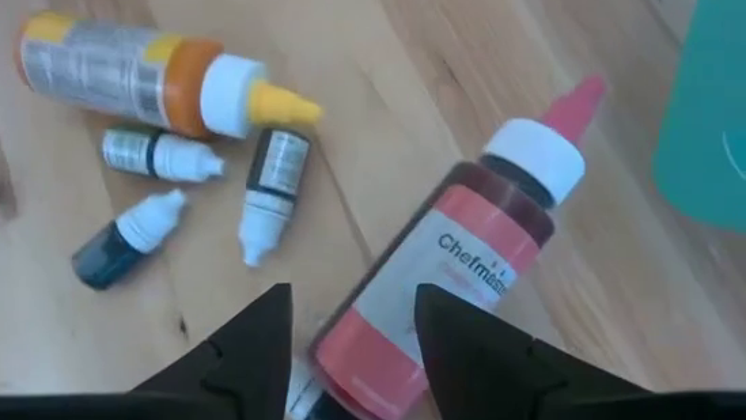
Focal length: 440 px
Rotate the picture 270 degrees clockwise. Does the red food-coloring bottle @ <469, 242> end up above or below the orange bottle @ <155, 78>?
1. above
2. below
1
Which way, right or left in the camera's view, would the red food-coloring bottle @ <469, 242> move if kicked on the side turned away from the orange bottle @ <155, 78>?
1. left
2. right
1
